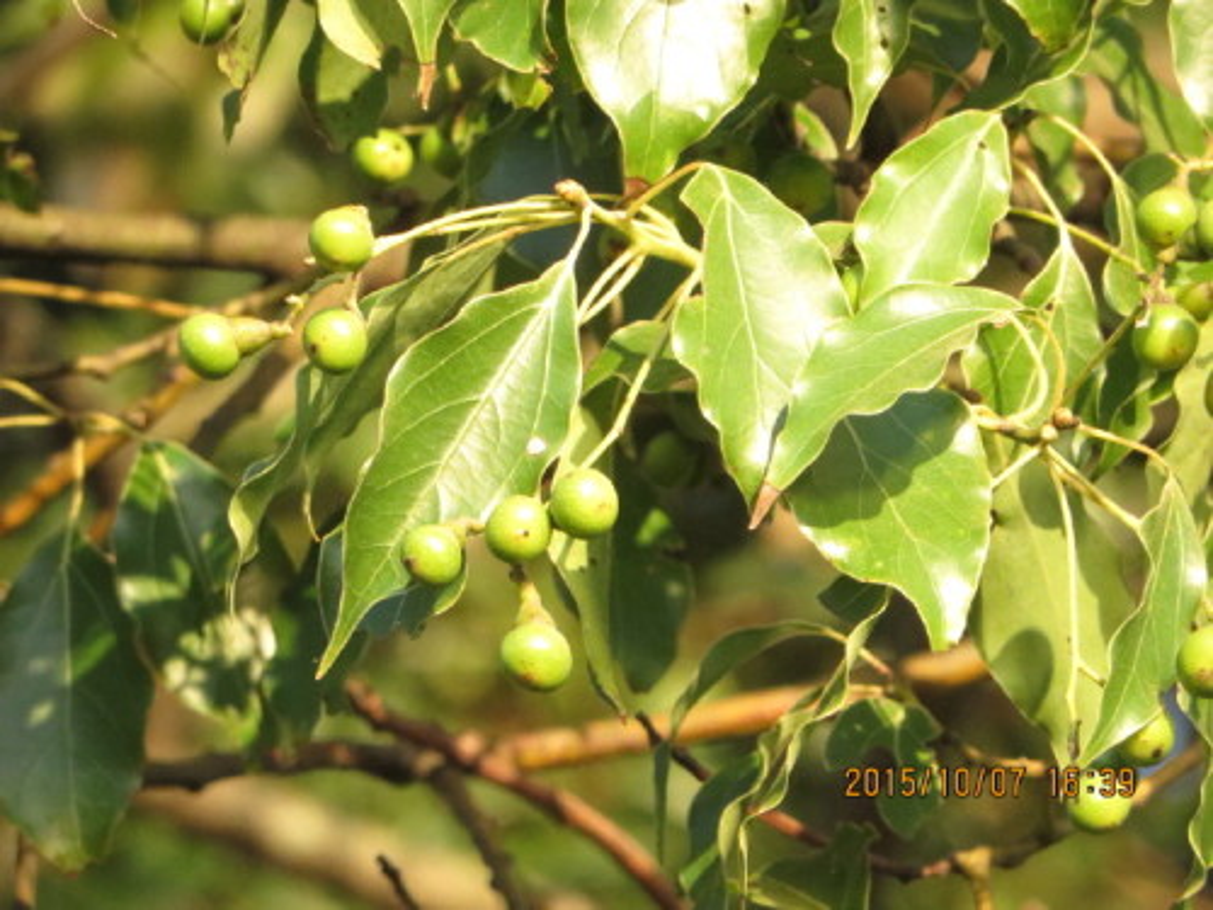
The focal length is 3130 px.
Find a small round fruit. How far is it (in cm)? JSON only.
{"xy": [537, 656], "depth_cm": 41.6}
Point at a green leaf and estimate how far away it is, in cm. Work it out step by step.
Pixel: (462, 428)
Edge pixels: (321, 670), (568, 263)
Span in pixels = √((568 - 321)² + (670 - 263)²) = 476 px
Actual span ≈ 6.4 cm
Distance from the camera = focal length · actual span / span in pixels = 3130 · 6.4 / 476 = 42.1 cm
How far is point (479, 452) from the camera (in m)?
0.421
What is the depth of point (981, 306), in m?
0.409
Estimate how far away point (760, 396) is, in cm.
41.0
